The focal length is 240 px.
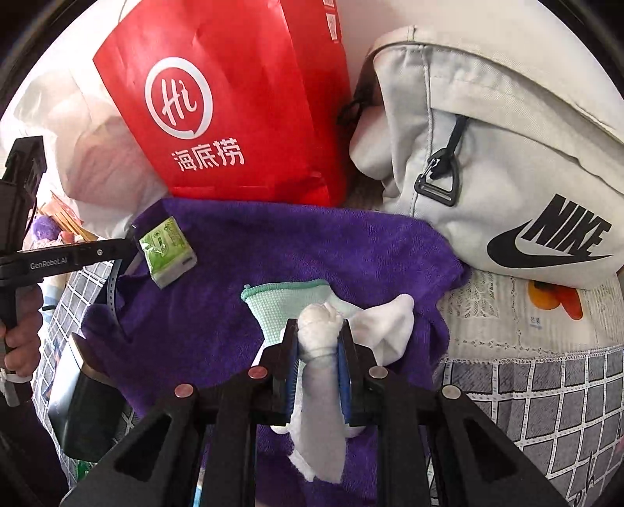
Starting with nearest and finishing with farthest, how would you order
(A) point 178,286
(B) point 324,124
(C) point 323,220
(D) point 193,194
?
(B) point 324,124 → (C) point 323,220 → (A) point 178,286 → (D) point 193,194

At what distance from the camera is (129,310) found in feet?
0.701

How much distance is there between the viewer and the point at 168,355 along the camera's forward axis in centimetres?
17.6

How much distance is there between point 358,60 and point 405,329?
9.59 inches

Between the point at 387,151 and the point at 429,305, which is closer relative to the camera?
the point at 429,305

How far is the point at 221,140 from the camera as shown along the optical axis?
0.565ft

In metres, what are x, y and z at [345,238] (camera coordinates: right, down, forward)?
(0.023, -0.022, 0.192)

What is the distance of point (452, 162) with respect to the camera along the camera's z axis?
0.130m

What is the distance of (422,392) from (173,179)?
0.310 metres

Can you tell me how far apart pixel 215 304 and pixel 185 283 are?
2.10 inches

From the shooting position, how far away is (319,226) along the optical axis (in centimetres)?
19.8

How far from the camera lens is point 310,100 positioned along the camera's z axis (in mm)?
137

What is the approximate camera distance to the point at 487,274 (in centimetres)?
17.3

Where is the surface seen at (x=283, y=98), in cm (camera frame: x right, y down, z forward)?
(-2.3, -11.3, 13.3)

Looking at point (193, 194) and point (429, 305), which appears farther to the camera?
point (193, 194)

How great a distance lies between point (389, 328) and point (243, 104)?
0.177m

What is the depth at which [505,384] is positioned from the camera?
0.117 metres
